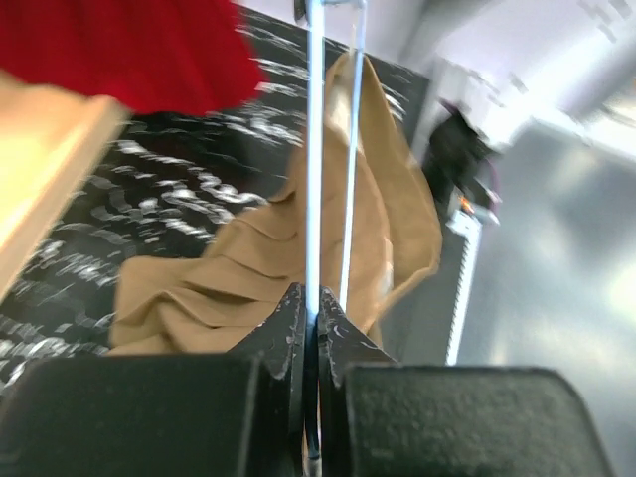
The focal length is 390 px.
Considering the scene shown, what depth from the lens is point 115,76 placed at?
1.717 feet

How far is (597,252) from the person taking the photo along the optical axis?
0.63m

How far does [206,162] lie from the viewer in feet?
1.89

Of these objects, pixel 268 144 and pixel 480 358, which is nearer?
pixel 480 358

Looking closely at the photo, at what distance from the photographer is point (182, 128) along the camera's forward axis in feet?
1.95

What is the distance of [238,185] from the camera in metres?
0.57

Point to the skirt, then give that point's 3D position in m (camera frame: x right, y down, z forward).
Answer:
[288, 258], at (-0.040, 0.021, 0.500)

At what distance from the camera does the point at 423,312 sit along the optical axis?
52.7cm

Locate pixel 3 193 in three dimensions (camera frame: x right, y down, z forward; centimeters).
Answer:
(-40.9, -6.3, 49.6)

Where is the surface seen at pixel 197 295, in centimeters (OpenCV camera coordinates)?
(-14.7, 6.4, 46.5)

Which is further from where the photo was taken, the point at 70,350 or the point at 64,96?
the point at 64,96

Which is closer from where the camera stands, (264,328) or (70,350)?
(264,328)

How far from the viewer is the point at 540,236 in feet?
2.04

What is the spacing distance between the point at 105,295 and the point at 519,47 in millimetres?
799

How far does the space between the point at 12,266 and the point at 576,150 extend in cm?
91.2

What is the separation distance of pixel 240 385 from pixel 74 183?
582 millimetres

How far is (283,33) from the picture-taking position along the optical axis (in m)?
0.73

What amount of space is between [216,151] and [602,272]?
2.090 ft

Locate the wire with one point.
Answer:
[314,149]
